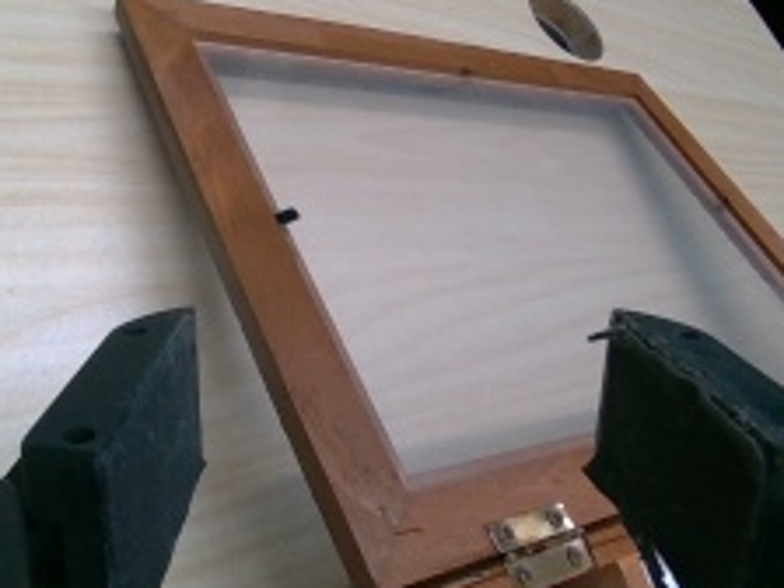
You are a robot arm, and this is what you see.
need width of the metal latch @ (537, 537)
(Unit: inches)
0.6 inches
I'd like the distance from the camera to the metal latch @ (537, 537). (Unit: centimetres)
16.6 centimetres
